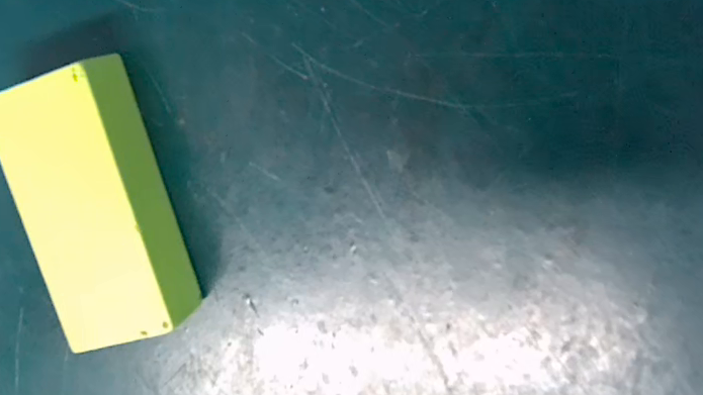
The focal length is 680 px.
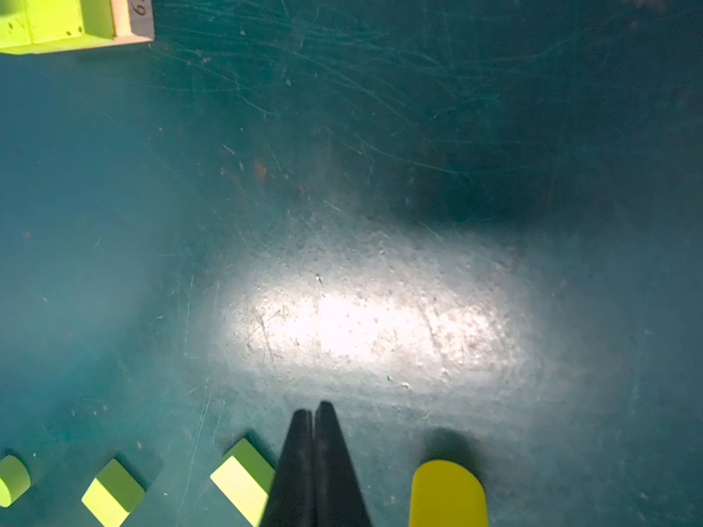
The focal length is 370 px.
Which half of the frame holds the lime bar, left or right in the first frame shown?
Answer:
Left
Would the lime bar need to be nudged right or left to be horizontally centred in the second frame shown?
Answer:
Right
